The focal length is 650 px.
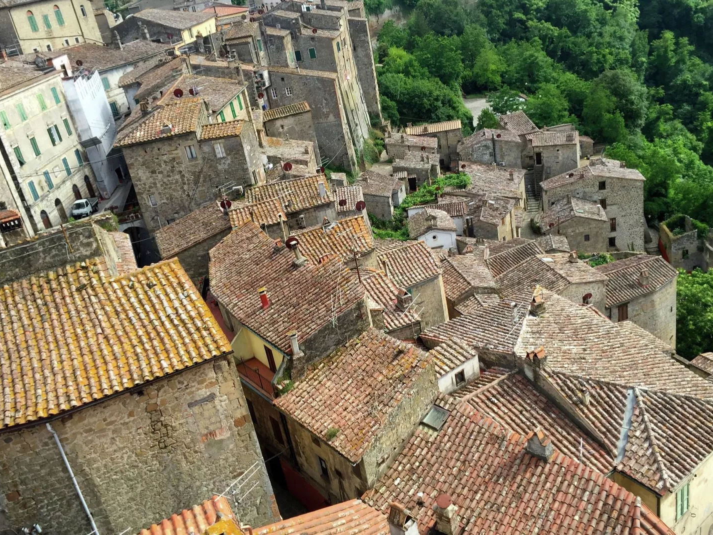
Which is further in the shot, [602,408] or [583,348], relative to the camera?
[583,348]

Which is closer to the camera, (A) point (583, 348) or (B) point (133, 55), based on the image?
(A) point (583, 348)

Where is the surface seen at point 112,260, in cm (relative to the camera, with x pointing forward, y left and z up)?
(1328, 503, 15)

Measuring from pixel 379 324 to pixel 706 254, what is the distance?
41.5 meters

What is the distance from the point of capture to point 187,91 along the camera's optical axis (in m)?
37.3

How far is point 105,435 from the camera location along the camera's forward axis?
1122 centimetres

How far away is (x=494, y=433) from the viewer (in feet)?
48.6

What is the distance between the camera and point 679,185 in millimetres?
57672

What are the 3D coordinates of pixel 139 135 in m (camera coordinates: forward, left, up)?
(29.50, 9.90, 6.04)

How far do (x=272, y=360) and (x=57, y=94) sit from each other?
101 ft

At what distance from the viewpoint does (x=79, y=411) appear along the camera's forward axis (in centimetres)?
1085

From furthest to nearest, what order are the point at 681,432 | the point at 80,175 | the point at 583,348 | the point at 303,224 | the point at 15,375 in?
the point at 80,175, the point at 303,224, the point at 583,348, the point at 681,432, the point at 15,375

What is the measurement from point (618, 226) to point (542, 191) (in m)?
6.61

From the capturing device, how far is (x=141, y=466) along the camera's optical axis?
11695 mm

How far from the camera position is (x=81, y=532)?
38.1 ft

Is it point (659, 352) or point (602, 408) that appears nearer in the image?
point (602, 408)

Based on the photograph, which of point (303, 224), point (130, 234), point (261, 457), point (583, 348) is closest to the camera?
point (261, 457)

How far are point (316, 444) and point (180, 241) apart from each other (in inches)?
531

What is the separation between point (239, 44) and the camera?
54.0 m

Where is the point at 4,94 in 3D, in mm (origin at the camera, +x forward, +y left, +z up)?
(33788, 18459, 9048)

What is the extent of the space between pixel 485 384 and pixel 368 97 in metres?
54.3

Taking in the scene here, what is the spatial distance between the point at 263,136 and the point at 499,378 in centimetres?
2740

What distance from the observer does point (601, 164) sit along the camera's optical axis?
54763 millimetres
